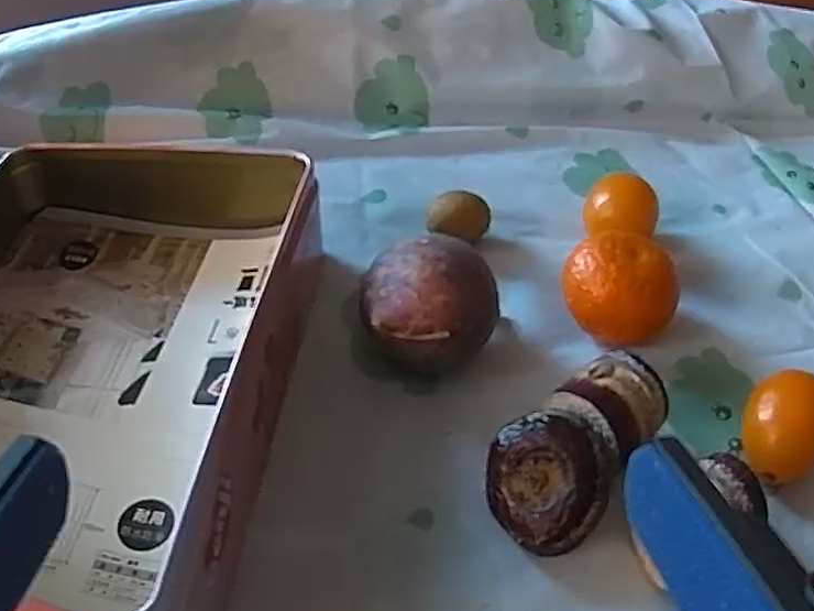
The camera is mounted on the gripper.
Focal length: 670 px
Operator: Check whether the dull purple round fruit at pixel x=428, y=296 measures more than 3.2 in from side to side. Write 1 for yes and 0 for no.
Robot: 0
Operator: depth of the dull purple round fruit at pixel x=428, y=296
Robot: Around 21.4 cm.
